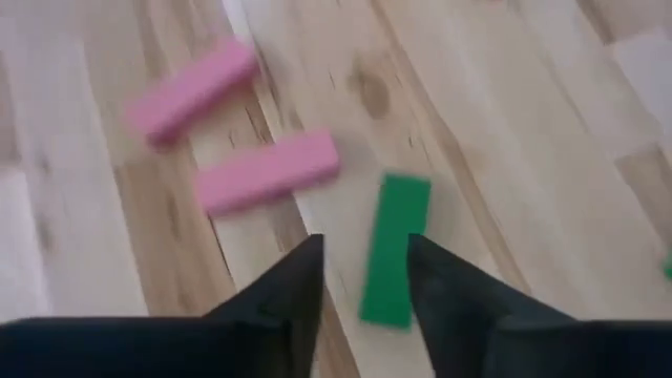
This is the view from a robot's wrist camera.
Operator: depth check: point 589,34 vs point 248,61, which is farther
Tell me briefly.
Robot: That's point 589,34.
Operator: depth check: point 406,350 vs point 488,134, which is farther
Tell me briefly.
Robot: That's point 488,134.
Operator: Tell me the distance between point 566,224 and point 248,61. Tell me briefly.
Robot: About 20.0 centimetres, straight-line.
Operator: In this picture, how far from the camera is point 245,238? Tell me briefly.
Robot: 17.9 centimetres or so.
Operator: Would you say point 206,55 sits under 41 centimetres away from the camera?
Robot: yes
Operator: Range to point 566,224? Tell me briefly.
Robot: I'd estimate 18.8 centimetres.
